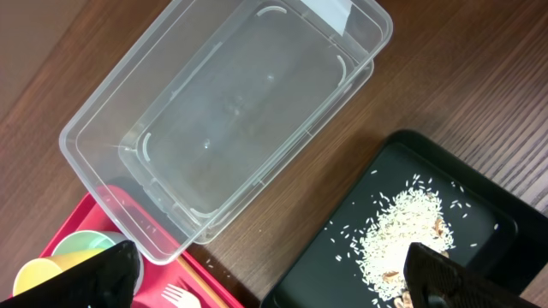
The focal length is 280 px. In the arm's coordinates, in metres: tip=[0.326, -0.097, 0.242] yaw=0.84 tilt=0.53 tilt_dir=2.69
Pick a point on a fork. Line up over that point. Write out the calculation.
Fork: pixel (175, 294)
Where the gripper would land: (305, 197)
Error right in the picture ≈ -0.169 m
Error up in the picture ≈ -0.130 m
Picture right, in the arm's axes = (cos(yaw), sin(yaw)) = (cos(0.84), sin(0.84)) = (0.667, 0.745)
Picture up, in the arm's axes = (-sin(yaw), cos(yaw)) = (-0.745, 0.667)
Move = error right × picture right + error up × picture up = -0.169 × (0.667, 0.745) + (-0.130) × (-0.745, 0.667) = (-0.016, -0.213) m
New position = tip + move = (0.326, -0.097) + (-0.016, -0.213) = (0.310, -0.310) m
Length of the move = √((-0.016)² + (-0.213)²) = 0.214 m
Lined up before the move (within 0.02 m)? 0.214 ≥ 0.02, so no
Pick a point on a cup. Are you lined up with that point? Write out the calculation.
Cup: pixel (40, 269)
Where the gripper would land: (305, 197)
Error right in the picture ≈ -0.287 m
Error up in the picture ≈ -0.077 m
Picture right, in the arm's axes = (cos(yaw), sin(yaw)) = (cos(0.84), sin(0.84)) = (0.667, 0.745)
Picture up, in the arm's axes = (-sin(yaw), cos(yaw)) = (-0.745, 0.667)
Move = error right × picture right + error up × picture up = -0.287 × (0.667, 0.745) + (-0.077) × (-0.745, 0.667) = (-0.134, -0.265) m
New position = tip + move = (0.326, -0.097) + (-0.134, -0.265) = (0.192, -0.362) m
Length of the move = √((-0.134)² + (-0.265)²) = 0.297 m
Lined up (within 0.02 m)? 0.297 ≥ 0.02, so no
